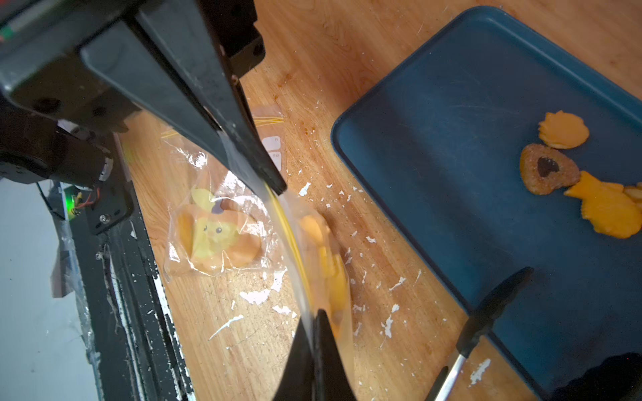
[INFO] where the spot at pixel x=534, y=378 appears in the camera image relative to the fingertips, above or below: below
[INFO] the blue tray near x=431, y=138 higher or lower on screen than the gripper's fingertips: higher
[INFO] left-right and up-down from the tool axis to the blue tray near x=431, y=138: right by 142 millimetres; up by 23 millimetres
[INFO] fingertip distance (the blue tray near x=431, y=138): 258 millimetres
